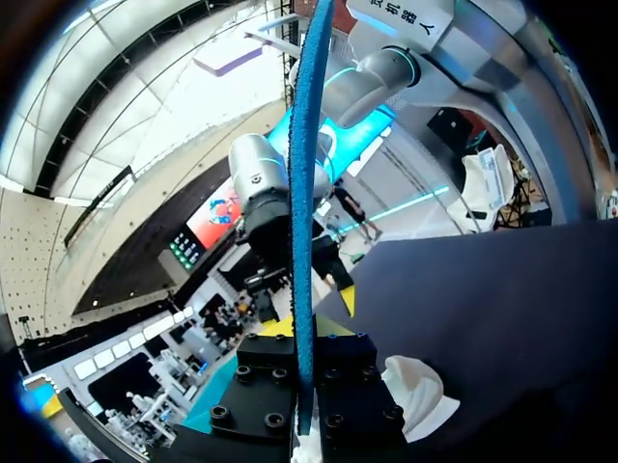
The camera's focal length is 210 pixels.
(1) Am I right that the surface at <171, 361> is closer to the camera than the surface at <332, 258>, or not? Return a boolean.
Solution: False
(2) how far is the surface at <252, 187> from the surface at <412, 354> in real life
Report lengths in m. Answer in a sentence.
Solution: The straight-line distance between the surface at <412, 354> and the surface at <252, 187> is 0.39 m.
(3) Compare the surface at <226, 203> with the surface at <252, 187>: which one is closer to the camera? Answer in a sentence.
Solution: Of the surface at <226, 203> and the surface at <252, 187>, the lower depth value goes to the surface at <252, 187>.
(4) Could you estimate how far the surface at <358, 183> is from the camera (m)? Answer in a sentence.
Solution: Along the camera's viewing axis, the surface at <358, 183> is 4.76 m out.
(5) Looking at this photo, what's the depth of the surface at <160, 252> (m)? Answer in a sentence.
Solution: The depth of the surface at <160, 252> is 6.06 m.
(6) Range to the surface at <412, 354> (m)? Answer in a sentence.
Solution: The surface at <412, 354> sits 0.28 m from the camera.
